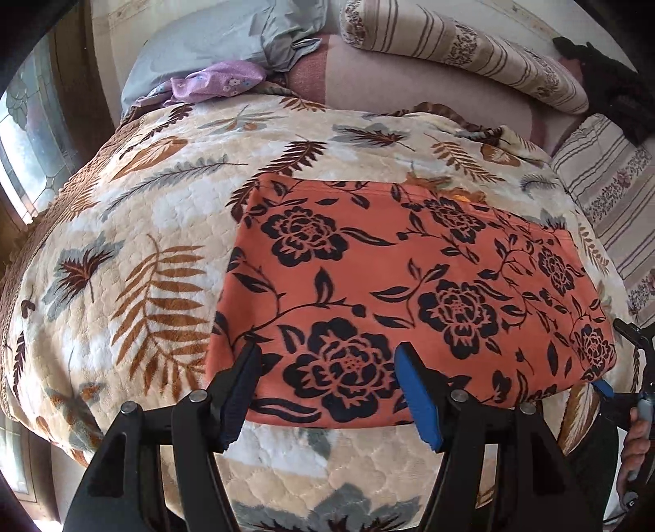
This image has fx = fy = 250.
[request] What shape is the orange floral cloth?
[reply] It is roughly rectangular.
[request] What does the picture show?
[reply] An orange floral cloth lies on a leaf-patterned quilt with pillows behind it, and black gripper jaws reach in from the bottom.
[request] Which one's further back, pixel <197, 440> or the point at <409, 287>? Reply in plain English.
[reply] The point at <409, 287>.
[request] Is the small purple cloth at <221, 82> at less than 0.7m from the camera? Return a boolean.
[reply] True
